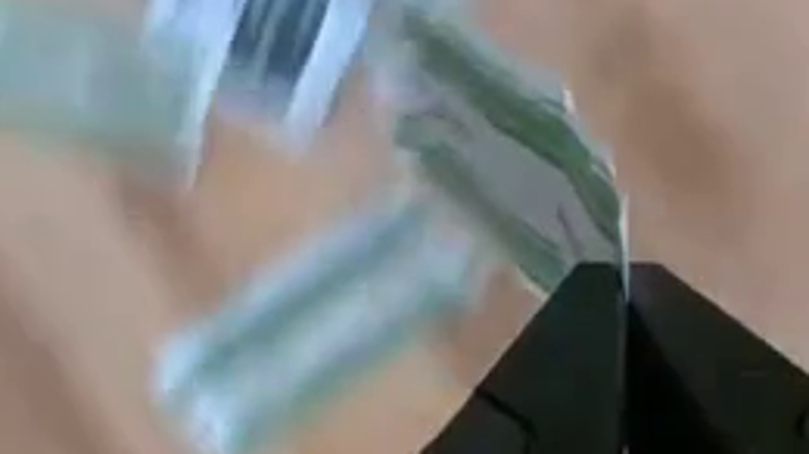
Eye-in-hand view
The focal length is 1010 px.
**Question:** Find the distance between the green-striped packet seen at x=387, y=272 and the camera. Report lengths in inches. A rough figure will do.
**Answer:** Maybe 10 in.

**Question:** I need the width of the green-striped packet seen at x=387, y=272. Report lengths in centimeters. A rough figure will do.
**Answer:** I'd put it at 4 cm.

